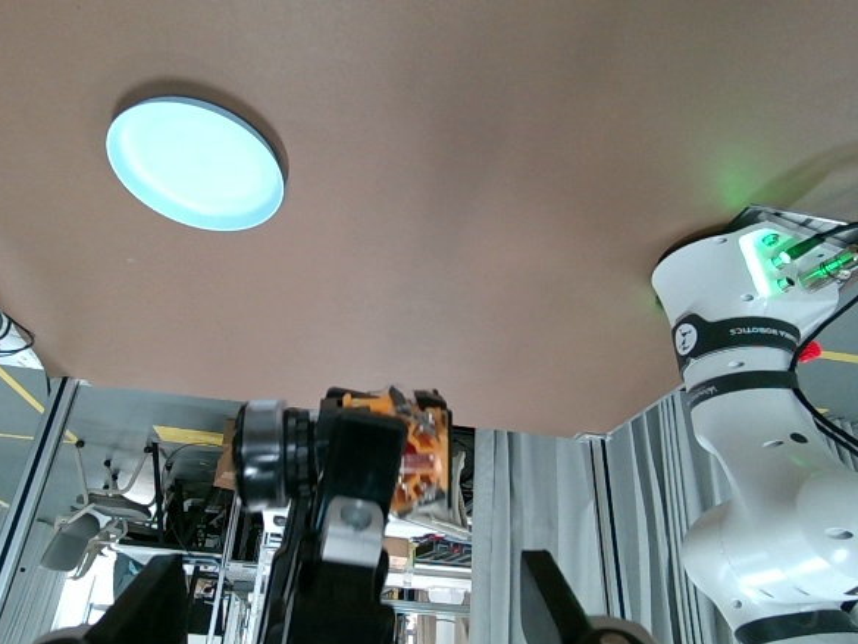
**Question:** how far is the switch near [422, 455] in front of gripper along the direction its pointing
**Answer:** 19cm.

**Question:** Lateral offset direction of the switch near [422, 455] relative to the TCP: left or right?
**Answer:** Right.

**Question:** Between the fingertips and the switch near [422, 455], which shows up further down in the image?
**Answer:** The fingertips.

